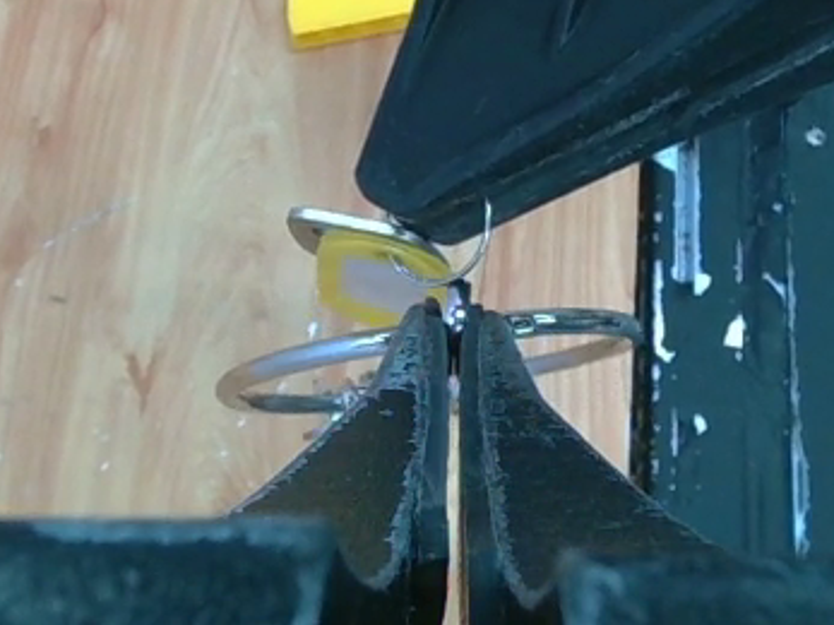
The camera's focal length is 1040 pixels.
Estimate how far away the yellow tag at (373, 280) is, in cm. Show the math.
Actual size: about 2.0 cm
Edge pixels: (317, 267), (438, 297)
Size in the image = sqrt((438 - 317)^2 + (297 - 267)^2) = 125 px
Distance from the camera = focal length * actual size / size in the image = 1040 * 2.0 / 125 = 16.6 cm
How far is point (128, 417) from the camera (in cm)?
40.9
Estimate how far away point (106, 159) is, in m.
0.440
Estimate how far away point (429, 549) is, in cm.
7.5
